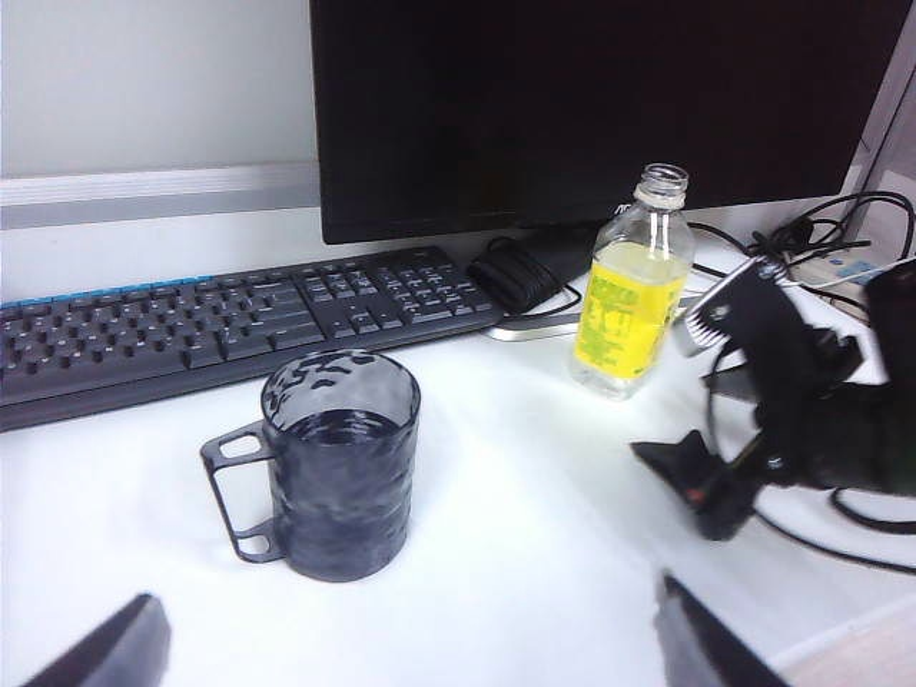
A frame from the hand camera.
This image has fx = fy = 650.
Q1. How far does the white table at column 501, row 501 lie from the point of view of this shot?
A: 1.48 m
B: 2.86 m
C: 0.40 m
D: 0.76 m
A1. C

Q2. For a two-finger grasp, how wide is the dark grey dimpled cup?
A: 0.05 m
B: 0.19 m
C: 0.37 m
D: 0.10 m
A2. D

